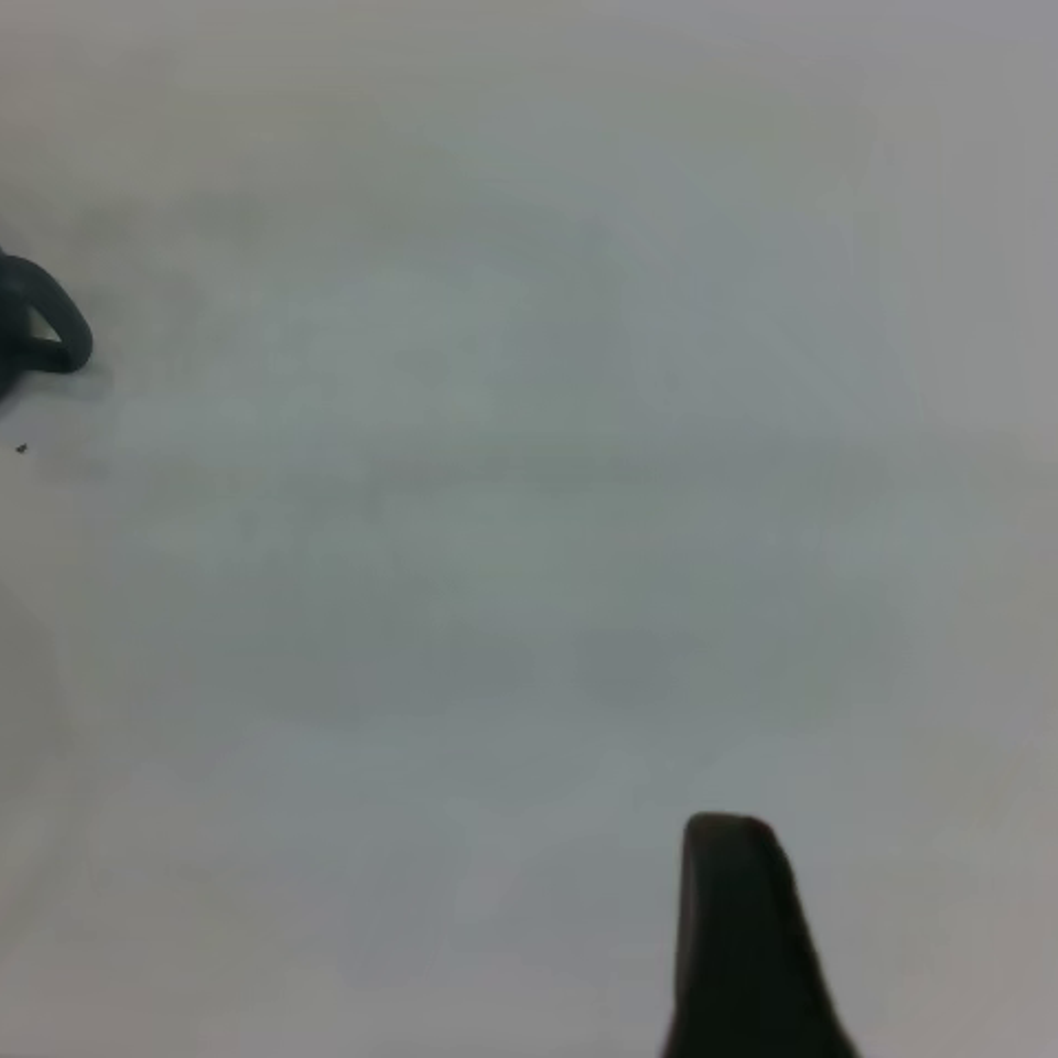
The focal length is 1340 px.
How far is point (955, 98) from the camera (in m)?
0.584
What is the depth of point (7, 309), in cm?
50.2
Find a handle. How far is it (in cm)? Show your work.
Position in the image: (29, 281)
Edge pixels: (38, 265), (64, 374)
Apparent size = √((64 - 38)² + (374 - 265)²) = 112 px
Actual size ≈ 4.3 cm
Distance = focal length × actual size / apparent size = 1340 × 4.3 / 112 = 51.4 cm
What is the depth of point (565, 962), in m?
0.415
